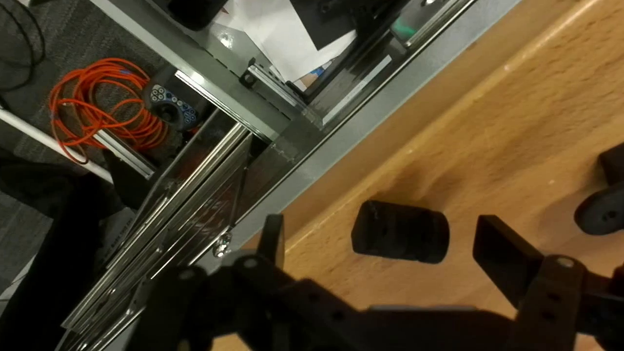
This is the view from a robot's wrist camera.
**Estimate the camera's range to pixel (369, 186).
Options: 9 cm | 18 cm**
18 cm

**So how far is pixel (192, 124) from pixel (263, 220)?
Options: 187 cm | 92 cm | 46 cm**
92 cm

**How far does the camera sit from pixel (192, 124)?
Options: 109 cm | 56 cm**
109 cm

**Depth reading at pixel (263, 220)?
Options: 8 cm | 14 cm | 45 cm | 25 cm**
25 cm

**quick check: pixel (91, 326) or pixel (396, 203) closer to cam?
Options: pixel (91, 326) | pixel (396, 203)**
pixel (396, 203)

**Do you think pixel (111, 108) or pixel (550, 25) is closer to the camera?
Options: pixel (111, 108) | pixel (550, 25)**
pixel (550, 25)

**Please estimate how far pixel (550, 25) lies from pixel (111, 108).
Options: 90 cm | 127 cm**
127 cm

